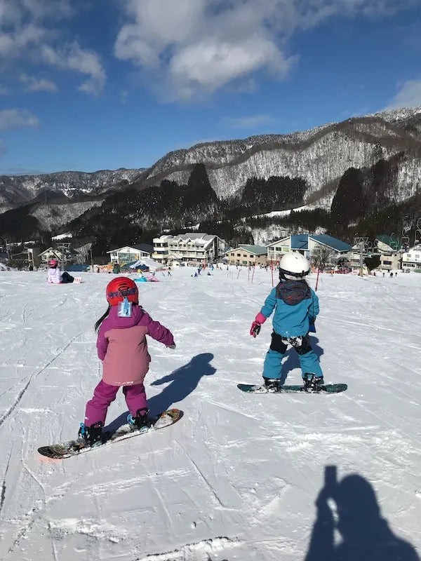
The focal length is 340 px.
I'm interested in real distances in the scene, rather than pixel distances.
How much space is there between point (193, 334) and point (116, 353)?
4291mm

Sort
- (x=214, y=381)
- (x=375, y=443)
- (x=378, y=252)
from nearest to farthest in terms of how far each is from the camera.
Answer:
1. (x=375, y=443)
2. (x=214, y=381)
3. (x=378, y=252)

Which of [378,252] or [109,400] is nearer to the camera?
[109,400]

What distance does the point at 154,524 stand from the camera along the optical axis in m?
2.14

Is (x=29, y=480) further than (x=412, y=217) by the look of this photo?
No

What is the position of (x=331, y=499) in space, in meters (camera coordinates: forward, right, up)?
(2.33, 0.83, -1.50)

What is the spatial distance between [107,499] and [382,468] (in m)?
2.06

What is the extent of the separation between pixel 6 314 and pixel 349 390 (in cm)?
884

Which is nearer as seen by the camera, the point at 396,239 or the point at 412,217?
the point at 396,239

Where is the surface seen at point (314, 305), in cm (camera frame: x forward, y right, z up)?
(409, 125, -30)

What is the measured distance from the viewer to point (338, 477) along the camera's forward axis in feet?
8.35

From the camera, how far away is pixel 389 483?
2436 mm

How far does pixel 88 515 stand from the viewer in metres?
2.23

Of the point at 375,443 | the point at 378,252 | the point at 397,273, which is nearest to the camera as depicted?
the point at 375,443

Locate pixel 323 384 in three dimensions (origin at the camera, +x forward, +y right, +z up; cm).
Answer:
(440, 147, -135)

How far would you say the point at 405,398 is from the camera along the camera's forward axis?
390 cm

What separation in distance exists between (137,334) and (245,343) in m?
3.84

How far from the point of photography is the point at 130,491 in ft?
8.00

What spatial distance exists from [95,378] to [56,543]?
2.90m

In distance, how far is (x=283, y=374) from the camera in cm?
493

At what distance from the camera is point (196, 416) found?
3.58 meters

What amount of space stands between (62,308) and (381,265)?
5225cm

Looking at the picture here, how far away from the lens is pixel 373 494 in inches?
92.1
